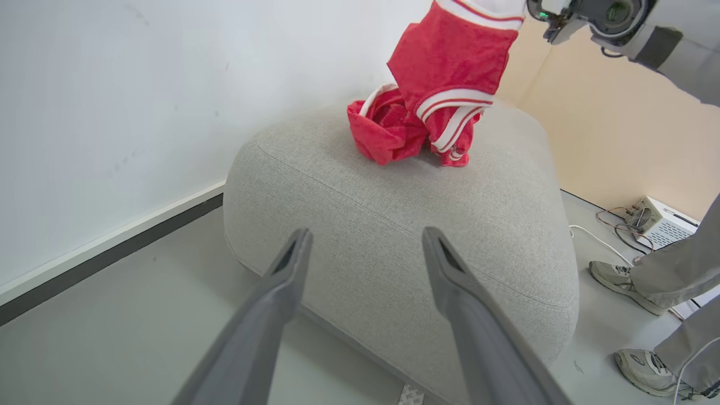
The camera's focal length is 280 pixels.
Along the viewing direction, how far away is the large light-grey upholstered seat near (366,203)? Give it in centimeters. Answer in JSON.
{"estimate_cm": 36.7}
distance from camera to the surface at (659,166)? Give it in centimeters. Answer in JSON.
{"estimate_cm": 128.0}
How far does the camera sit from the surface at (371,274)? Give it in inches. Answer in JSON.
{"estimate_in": 14.4}
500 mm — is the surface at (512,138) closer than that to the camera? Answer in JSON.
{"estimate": false}
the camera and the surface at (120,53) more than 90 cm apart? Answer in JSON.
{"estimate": false}
